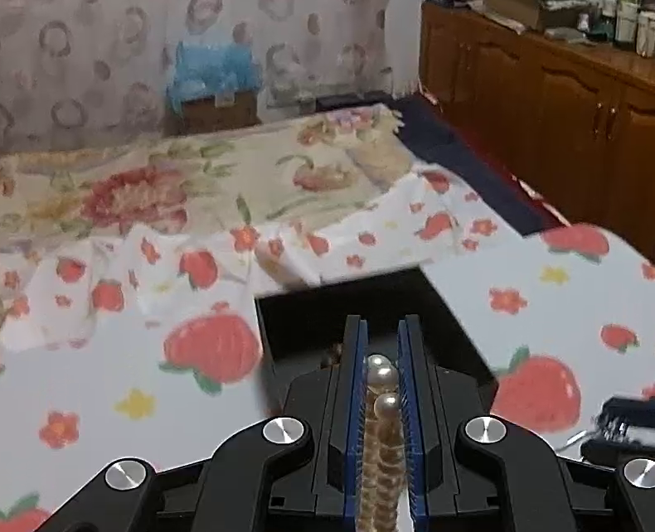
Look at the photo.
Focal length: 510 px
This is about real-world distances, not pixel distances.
direct distance the spot at pixel (199, 163)–the spot at pixel (401, 118): 0.62m
direct distance the spot at pixel (535, 45)–the spot at pixel (633, 106): 0.47m
direct distance the spot at pixel (488, 45)–the spot at pixel (598, 222): 0.83m
the spot at pixel (458, 517) z-depth: 0.07m
depth of the spot at pixel (535, 45): 1.56m
range to the spot at pixel (401, 118): 1.47m
closer to viewer the spot at pixel (633, 106) vs the spot at pixel (488, 45): The spot at pixel (633, 106)
camera depth of the spot at pixel (598, 222): 1.51m
